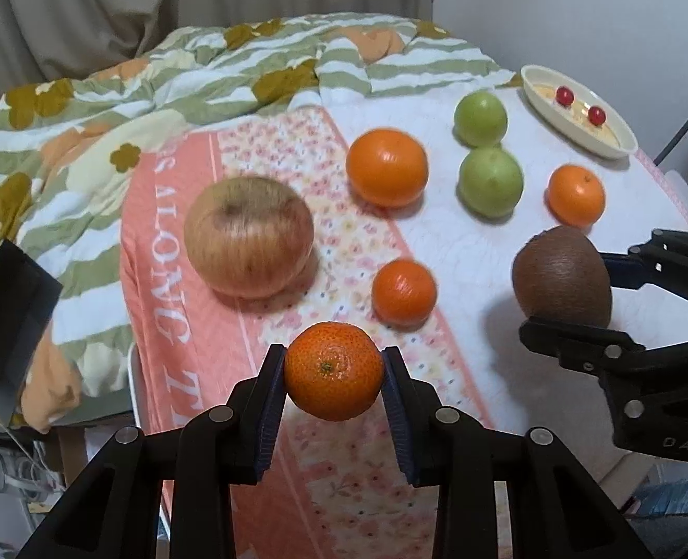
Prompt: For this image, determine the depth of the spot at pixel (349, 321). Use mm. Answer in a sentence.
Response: In this image, the depth of the spot at pixel (349, 321) is roughly 187 mm.

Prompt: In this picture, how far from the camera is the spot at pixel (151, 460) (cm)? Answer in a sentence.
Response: Looking through the camera, the spot at pixel (151, 460) is about 6.0 cm away.

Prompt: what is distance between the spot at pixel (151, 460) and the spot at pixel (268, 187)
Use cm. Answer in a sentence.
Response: The spot at pixel (268, 187) lies at a distance from the spot at pixel (151, 460) of about 14.1 cm.

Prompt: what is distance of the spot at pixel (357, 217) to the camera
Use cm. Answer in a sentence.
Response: In camera coordinates, the spot at pixel (357, 217) has a depth of 22.3 cm.

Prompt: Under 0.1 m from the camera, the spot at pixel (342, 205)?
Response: No.

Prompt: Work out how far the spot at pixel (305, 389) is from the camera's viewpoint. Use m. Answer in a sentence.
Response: Along the camera's viewing axis, the spot at pixel (305, 389) is 0.099 m out.

